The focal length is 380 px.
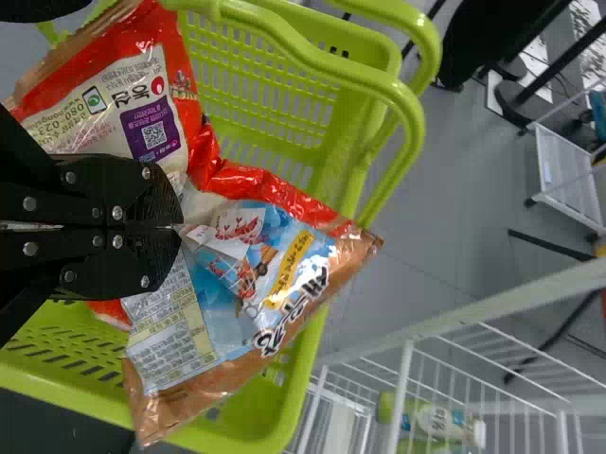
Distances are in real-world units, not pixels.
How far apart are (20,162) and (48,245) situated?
0.023 meters

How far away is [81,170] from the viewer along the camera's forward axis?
0.115 metres

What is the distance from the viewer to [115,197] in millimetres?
131

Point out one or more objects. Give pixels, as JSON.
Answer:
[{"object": "orange-red Saewookkang bag", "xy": [276, 273]}]

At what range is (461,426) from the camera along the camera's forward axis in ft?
2.144

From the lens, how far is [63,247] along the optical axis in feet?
0.351

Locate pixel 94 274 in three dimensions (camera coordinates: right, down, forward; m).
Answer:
(-0.071, 0.017, 0.123)

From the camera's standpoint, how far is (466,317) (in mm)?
418

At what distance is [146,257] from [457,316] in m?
0.380

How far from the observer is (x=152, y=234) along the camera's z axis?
15.8 centimetres

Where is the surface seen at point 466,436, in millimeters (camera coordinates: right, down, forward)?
(274, 366, 637)

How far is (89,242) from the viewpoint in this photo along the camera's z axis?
0.117 metres

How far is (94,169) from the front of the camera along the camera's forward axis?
120 millimetres
